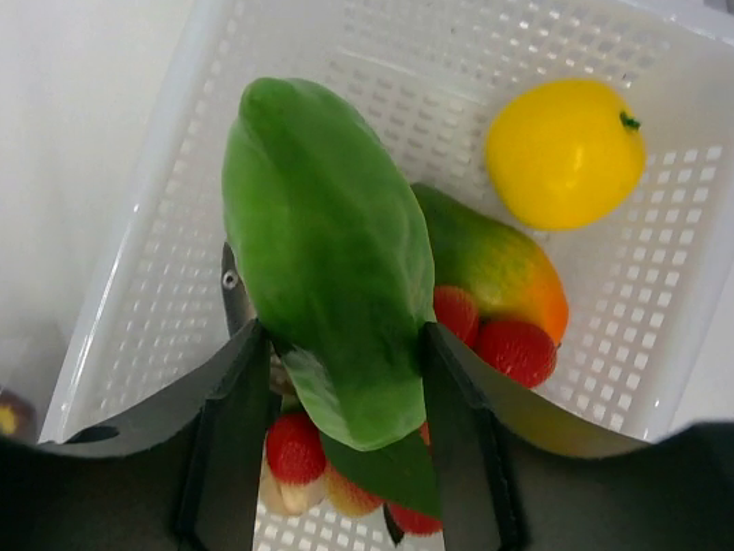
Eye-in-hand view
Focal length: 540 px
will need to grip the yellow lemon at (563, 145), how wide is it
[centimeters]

7.6 cm or so.

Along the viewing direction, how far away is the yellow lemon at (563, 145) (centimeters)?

26.5 cm from the camera.

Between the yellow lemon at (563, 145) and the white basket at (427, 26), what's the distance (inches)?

It's about 3.7 in.

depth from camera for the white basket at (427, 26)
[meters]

The white basket at (427, 26) sits about 0.280 m away.

